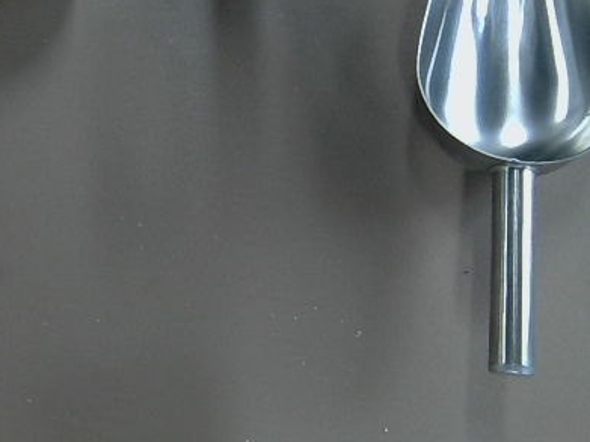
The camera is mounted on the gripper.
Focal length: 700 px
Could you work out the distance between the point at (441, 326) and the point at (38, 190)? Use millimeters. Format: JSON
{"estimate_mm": 221}
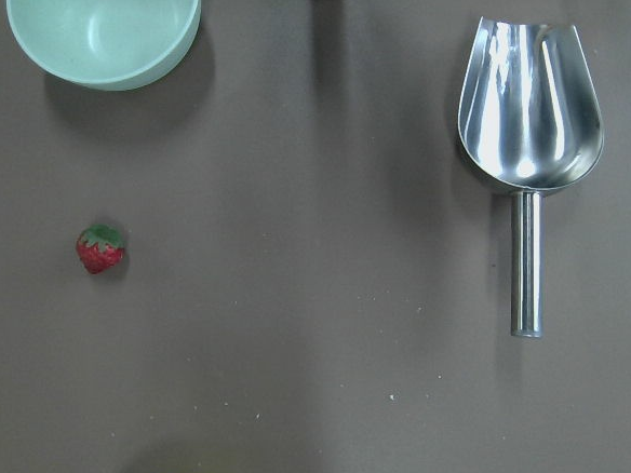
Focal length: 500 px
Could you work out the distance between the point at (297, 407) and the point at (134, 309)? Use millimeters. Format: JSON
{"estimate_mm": 141}
